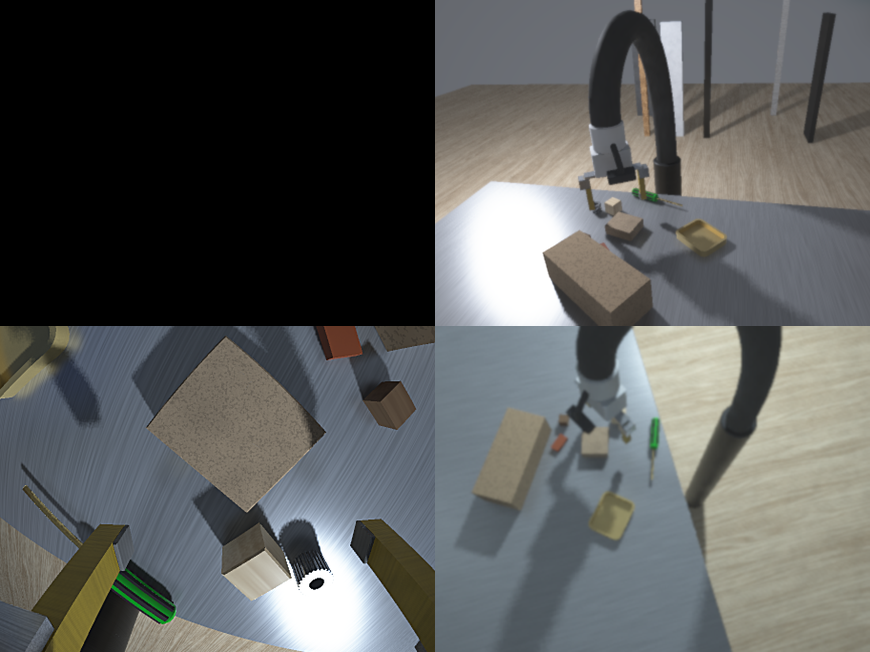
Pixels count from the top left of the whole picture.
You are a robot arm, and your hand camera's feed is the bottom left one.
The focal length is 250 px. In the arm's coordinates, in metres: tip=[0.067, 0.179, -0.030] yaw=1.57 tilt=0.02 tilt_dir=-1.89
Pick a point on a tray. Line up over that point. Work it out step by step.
Tray: at (18, 343)
Where the gripper would land: (241, 499)
Offset right in the image ≈ -0.157 m
Offset up in the image ≈ 0.120 m
Image right, in the arm's axes = (cos(yaw), sin(yaw)) = (cos(1.57), sin(1.57)) = (0.001, 1.000)
Image up, in the arm's axes = (-sin(yaw), cos(yaw)) = (-1.000, 0.001)
Move = offset right × image right + offset up × image up = -0.157 × (0.001, 1.000) + 0.120 × (-1.000, 0.001) = (-0.120, -0.157) m
New position = tip + move = (0.067, 0.179) + (-0.120, -0.157) = (-0.053, 0.022) m
Length of the move = √((-0.120)² + (-0.157)²) = 0.198 m
Already lined up (within 0.02 m)? 0.198 ≥ 0.02, so no
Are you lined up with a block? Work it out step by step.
Block: at (254, 562)
Where the gripper would land: (241, 499)
Offset right in the image ≈ 0.006 m
Offset up in the image ≈ -0.026 m
Image right, in the arm's axes = (cos(yaw), sin(yaw)) = (cos(1.57), sin(1.57)) = (0.001, 1.000)
Image up, in the arm's axes = (-sin(yaw), cos(yaw)) = (-1.000, 0.001)
Move = offset right × image right + offset up × image up = 0.006 × (0.001, 1.000) + (-0.026) × (-1.000, 0.001) = (0.026, 0.006) m
New position = tip + move = (0.067, 0.179) + (0.026, 0.006) = (0.093, 0.185) m
Length of the move = √(0.026² + 0.006²) = 0.027 m
Lined up (within 0.02 m)? 0.027 ≥ 0.02, so no
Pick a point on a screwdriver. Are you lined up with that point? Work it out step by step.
Screwdriver: at (125, 580)
Where the gripper would land: (241, 499)
Offset right in the image ≈ -0.082 m
Offset up in the image ≈ -0.057 m
Image right, in the arm's axes = (cos(yaw), sin(yaw)) = (cos(1.57), sin(1.57)) = (0.001, 1.000)
Image up, in the arm's axes = (-sin(yaw), cos(yaw)) = (-1.000, 0.001)
Move = offset right × image right + offset up × image up = -0.082 × (0.001, 1.000) + (-0.057) × (-1.000, 0.001) = (0.057, -0.082) m
New position = tip + move = (0.067, 0.179) + (0.057, -0.082) = (0.124, 0.097) m
Length of the move = √(0.057² + (-0.082)²) = 0.100 m
Lined up (within 0.02 m)? 0.100 ≥ 0.02, so no
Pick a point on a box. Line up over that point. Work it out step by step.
Box: at (236, 424)
Where the gripper would land: (241, 499)
Offset right in the image ≈ -0.005 m
Offset up in the image ≈ 0.049 m
Image right, in the arm's axes = (cos(yaw), sin(yaw)) = (cos(1.57), sin(1.57)) = (0.001, 1.000)
Image up, in the arm's axes = (-sin(yaw), cos(yaw)) = (-1.000, 0.001)
Move = offset right × image right + offset up × image up = -0.005 × (0.001, 1.000) + 0.049 × (-1.000, 0.001) = (-0.049, -0.005) m
New position = tip + move = (0.067, 0.179) + (-0.049, -0.005) = (0.018, 0.174) m
Length of the move = √((-0.049)² + (-0.005)²) = 0.049 m
Already lined up (within 0.02 m)? 0.049 ≥ 0.02, so no
